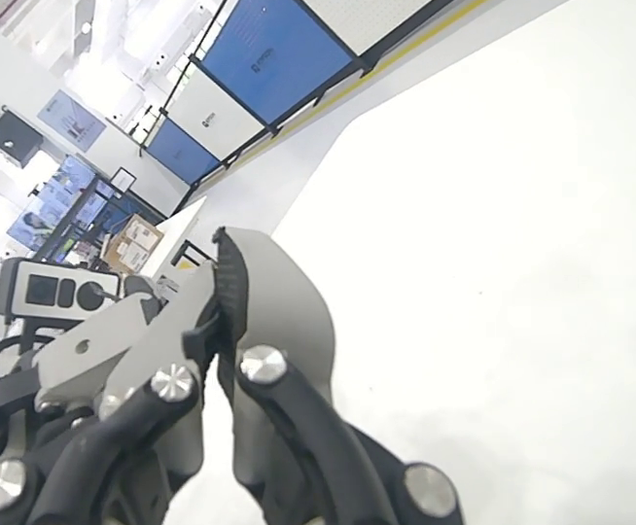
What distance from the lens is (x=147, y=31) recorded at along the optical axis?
254.84 inches

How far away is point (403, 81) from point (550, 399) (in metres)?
2.436

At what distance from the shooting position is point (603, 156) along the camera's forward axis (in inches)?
11.71

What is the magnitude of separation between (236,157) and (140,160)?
138.3 cm

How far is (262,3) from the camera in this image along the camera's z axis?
9.488 feet

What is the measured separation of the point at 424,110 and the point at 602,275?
313 mm

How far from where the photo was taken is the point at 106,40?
639.2 cm

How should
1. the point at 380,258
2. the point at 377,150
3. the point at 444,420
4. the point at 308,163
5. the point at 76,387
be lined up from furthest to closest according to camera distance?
1. the point at 308,163
2. the point at 377,150
3. the point at 380,258
4. the point at 444,420
5. the point at 76,387

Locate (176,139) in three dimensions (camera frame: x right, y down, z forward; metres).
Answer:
(-1.571, -1.386, 4.669)

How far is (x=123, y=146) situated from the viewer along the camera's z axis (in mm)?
4944

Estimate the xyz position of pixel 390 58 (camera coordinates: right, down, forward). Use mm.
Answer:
(406, -1227, 2783)

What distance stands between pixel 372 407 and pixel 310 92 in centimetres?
344.9

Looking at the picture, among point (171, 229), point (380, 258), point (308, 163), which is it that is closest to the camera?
point (380, 258)

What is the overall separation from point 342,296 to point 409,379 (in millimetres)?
127

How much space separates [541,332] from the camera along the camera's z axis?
0.822 feet

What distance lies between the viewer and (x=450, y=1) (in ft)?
8.199

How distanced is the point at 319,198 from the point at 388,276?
232 mm

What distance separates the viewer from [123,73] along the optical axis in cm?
644.6

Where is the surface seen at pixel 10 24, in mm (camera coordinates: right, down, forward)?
(-4586, -3606, 5729)

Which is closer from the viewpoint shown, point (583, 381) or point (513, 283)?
point (583, 381)

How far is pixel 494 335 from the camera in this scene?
269 millimetres

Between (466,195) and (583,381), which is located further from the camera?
(466,195)

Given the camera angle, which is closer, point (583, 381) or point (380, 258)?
point (583, 381)
